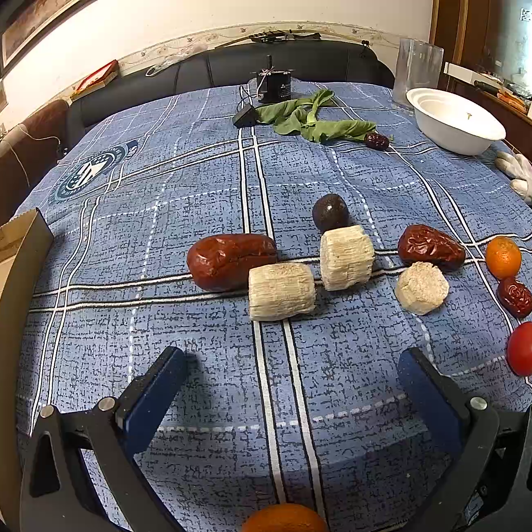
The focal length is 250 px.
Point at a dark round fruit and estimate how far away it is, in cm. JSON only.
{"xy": [329, 211], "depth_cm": 14.7}
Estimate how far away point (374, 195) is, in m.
0.18
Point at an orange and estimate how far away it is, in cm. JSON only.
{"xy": [502, 252], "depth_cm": 12.7}
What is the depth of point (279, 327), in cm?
12.2
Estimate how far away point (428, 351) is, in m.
0.11
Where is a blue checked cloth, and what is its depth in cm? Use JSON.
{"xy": [297, 409], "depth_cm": 9.8}
